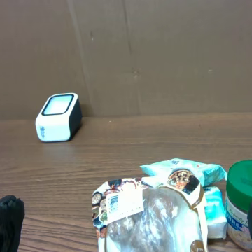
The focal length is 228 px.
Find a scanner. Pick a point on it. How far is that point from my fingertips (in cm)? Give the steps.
Where the fingertips would meet: at (139, 208), depth ≈ 9.5 cm
Scanner: at (59, 116), depth ≈ 55.7 cm
Ahead = object depth − fingertip depth = 55.7 − 9.5 = 46.2 cm
Right of the fingertips ≈ -19.9 cm
Down from the fingertips ≈ -5.5 cm
Distance = √(ahead² + right² + down²) = √(46.2² + (-19.9)² + (-5.5)²) = 50.6 cm
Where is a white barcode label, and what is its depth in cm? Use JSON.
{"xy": [122, 204], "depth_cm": 27.7}
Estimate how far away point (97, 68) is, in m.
0.632
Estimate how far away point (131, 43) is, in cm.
57.9
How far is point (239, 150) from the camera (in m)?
0.435
